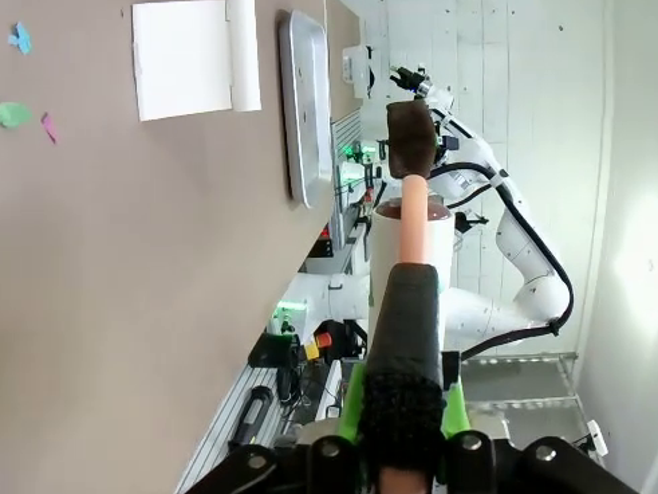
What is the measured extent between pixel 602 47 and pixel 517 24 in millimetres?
731

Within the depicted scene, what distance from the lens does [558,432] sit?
3490 mm

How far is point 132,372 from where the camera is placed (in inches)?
14.91

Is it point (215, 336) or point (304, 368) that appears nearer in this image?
point (215, 336)

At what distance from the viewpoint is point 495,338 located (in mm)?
1109

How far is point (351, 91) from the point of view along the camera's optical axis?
263.8 centimetres

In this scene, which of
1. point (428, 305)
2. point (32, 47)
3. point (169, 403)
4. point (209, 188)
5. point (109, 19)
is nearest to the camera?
point (428, 305)

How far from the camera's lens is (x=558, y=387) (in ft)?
13.379

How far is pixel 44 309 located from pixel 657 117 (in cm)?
341.0

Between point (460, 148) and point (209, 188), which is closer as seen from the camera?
point (209, 188)

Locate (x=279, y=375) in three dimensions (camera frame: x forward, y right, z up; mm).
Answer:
(1197, -127, -323)

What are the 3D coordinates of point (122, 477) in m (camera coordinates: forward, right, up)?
(0.347, -0.173, -0.189)

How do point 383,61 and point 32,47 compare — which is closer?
point 32,47

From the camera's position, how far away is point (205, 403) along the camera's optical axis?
51.3 cm

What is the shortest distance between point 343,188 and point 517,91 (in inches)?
86.42

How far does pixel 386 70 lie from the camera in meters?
3.721

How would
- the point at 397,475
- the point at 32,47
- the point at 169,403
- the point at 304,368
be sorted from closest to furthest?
the point at 397,475 → the point at 32,47 → the point at 169,403 → the point at 304,368

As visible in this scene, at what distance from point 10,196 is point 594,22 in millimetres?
4114

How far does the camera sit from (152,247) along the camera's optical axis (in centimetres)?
41.8

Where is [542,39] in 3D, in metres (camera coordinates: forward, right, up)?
(3.354, 1.672, 1.643)

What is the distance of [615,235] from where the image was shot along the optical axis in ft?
11.248

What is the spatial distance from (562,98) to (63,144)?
12.968 ft

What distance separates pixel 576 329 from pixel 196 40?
15.562ft
